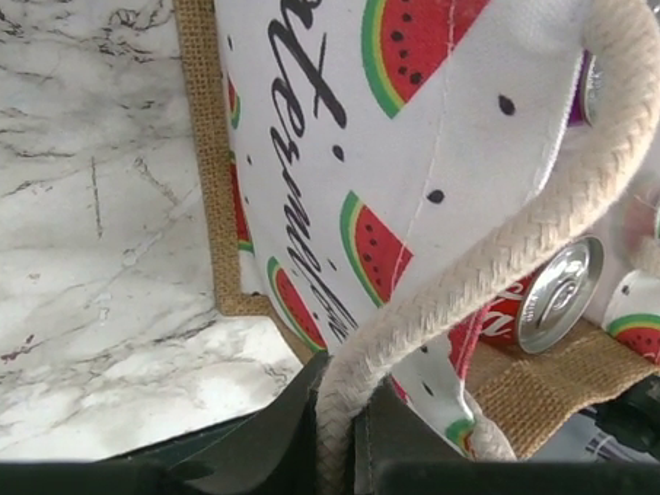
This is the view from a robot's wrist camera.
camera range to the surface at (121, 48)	0.200 m.
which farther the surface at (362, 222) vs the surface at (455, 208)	The surface at (362, 222).
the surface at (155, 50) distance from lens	0.207 m.
